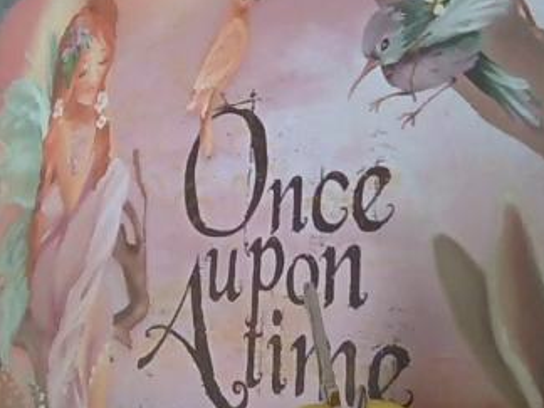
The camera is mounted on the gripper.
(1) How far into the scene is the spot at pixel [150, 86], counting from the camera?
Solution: 16.3 cm
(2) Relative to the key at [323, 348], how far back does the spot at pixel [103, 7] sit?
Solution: 8.0 cm
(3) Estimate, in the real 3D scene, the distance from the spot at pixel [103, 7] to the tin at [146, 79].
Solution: 3.7 cm
